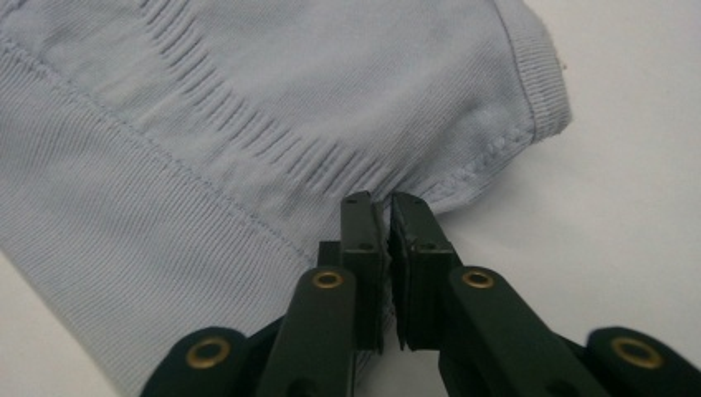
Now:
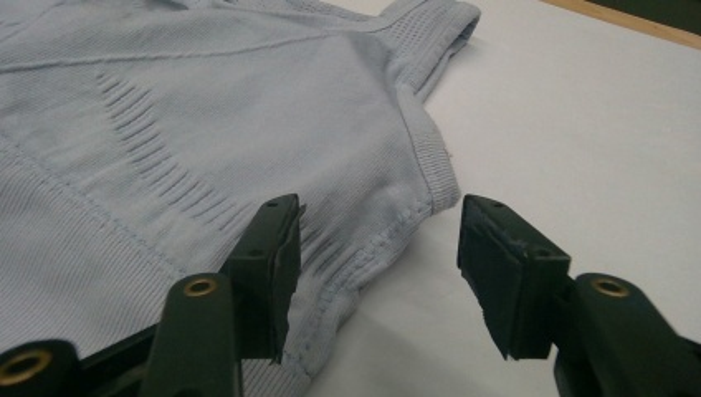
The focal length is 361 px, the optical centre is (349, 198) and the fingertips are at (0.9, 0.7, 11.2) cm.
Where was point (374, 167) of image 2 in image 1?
[463, 88]
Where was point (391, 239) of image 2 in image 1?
[477, 173]
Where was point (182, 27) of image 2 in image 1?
out of view
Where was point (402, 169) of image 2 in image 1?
[497, 87]
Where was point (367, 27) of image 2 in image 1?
out of view
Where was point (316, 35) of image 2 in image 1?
out of view
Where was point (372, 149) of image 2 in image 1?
[460, 63]
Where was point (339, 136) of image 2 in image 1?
[416, 44]
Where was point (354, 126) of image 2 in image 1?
[435, 29]
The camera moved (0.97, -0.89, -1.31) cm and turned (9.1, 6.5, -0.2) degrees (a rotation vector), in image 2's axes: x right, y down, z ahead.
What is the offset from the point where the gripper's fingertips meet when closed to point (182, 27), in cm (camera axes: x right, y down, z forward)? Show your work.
Same point in image 1: out of view, so can't triangulate
Estimated depth: about 22.4 cm
Right of the camera: about -10.5 cm
Down from the camera: about -10.7 cm
From the fingertips = (right, down, depth) - fingertips = (-10.5, -10.7, 22.4) - (0.9, 0.7, 11.2) = (-11.4, -11.4, 11.2) cm
Between the fingers? no
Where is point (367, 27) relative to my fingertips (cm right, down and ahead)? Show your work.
Same point in image 1: out of view, so can't triangulate
Estimated depth: about 24.0 cm
Right of the camera = (x - centre x) * depth / focal length = (367 - 349) * 24.0 / 361 = 1.2 cm
Down from the camera = (y - centre y) * depth / focal length = (27 - 198) * 24.0 / 361 = -11.4 cm
From the fingertips = (right, down, depth) - fingertips = (1.2, -11.4, 24.0) - (0.9, 0.7, 11.2) = (0.3, -12.1, 12.8) cm
Between the fingers? no
